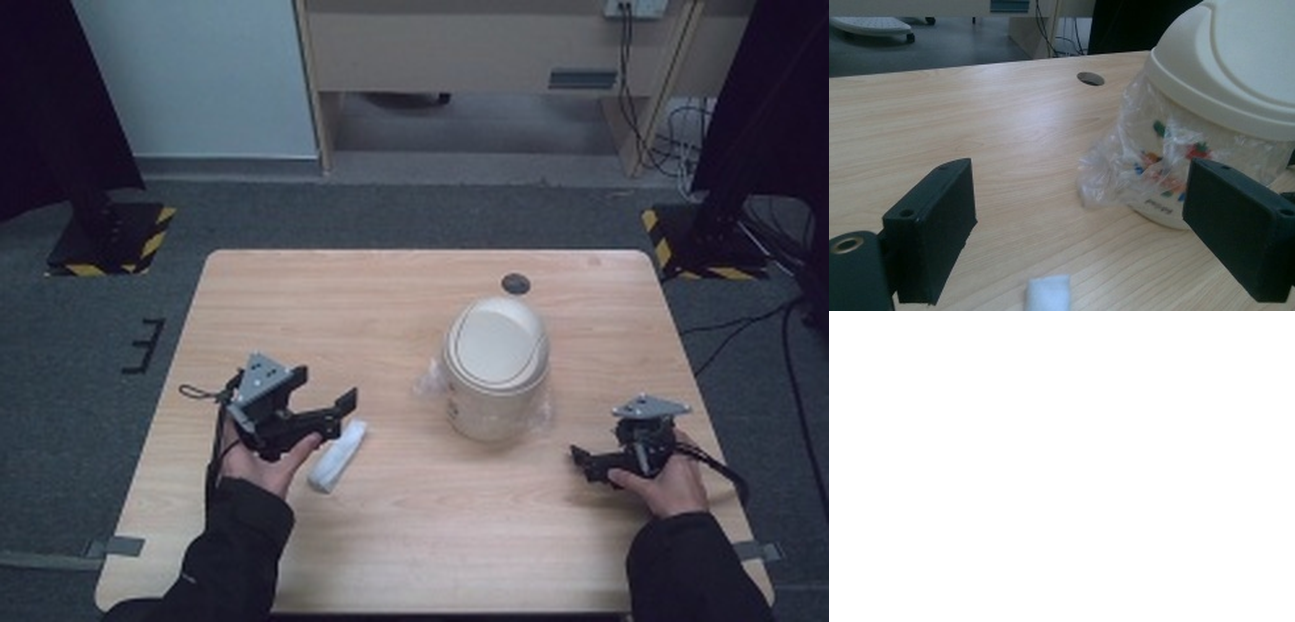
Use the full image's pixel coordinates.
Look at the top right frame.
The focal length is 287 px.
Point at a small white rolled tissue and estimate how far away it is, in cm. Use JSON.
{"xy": [1048, 298], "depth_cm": 20.0}
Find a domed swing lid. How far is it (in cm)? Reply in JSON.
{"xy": [1232, 86], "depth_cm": 18.8}
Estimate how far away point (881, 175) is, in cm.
27.0
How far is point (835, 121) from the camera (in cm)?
31.3
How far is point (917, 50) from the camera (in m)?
1.755
